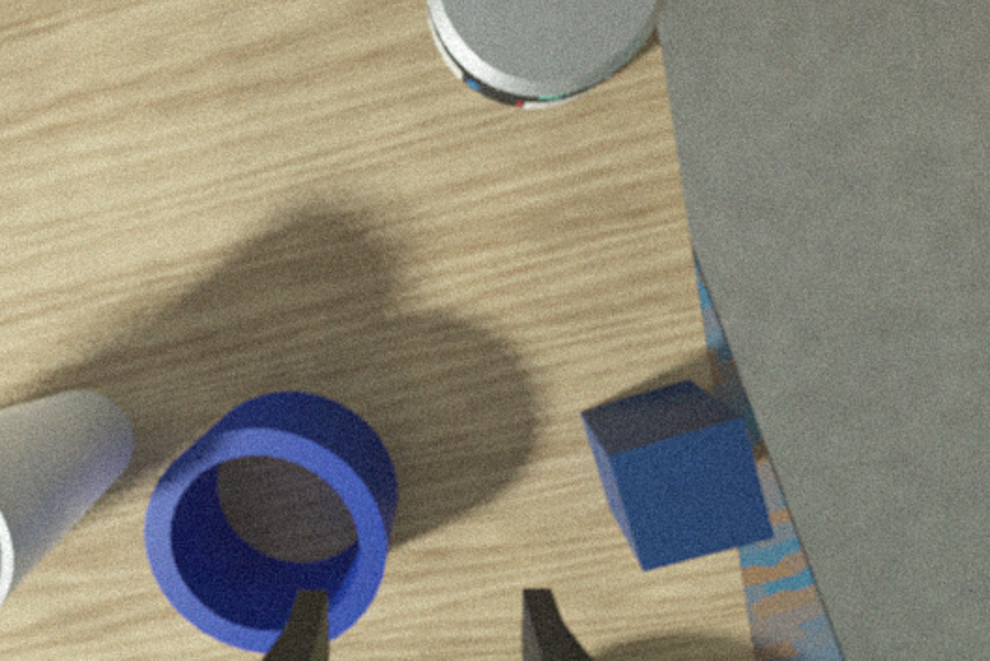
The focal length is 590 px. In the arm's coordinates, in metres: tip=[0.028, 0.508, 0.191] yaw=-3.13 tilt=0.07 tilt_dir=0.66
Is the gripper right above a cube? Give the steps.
Cube: at (678, 474)
Going straight down, the gripper lands at: (438, 423)
Offset right in the image ≈ 0.089 m
Offset up in the image ≈ -0.001 m
Image right, in the arm's axes = (cos(yaw), sin(yaw)) = (cos(-3.13), sin(-3.13)) = (-1.000, -0.012)
Image up, in the arm's axes = (-sin(yaw), cos(yaw)) = (0.012, -1.000)
Move = offset right × image right + offset up × image up = 0.089 × (-1.000, -0.012) + (-0.001) × (0.012, -1.000) = (-0.089, 0.000) m
Target = tip + move = (0.028, 0.508) + (-0.089, 0.000) = (-0.061, 0.508) m
Distance to move = √((-0.089)² + 0.000²) = 0.089 m
Lined up (within 0.02 m)? 0.089 ≥ 0.02, so no
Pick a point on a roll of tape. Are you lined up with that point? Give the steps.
Roll of tape: at (244, 575)
Going straight down, the gripper lands at: (438, 423)
Offset right in the image ≈ -0.087 m
Offset up in the image ≈ -0.065 m
Image right, in the arm's axes = (cos(yaw), sin(yaw)) = (cos(-3.13), sin(-3.13)) = (-1.000, -0.012)
Image up, in the arm's axes = (-sin(yaw), cos(yaw)) = (0.012, -1.000)
Move = offset right × image right + offset up × image up = -0.087 × (-1.000, -0.012) + (-0.065) × (0.012, -1.000) = (0.086, 0.066) m
Target = tip + move = (0.028, 0.508) + (0.086, 0.066) = (0.114, 0.574) m
Distance to move = √(0.086² + 0.066²) = 0.108 m
Lined up (within 0.02 m)? 0.108 ≥ 0.02, so no
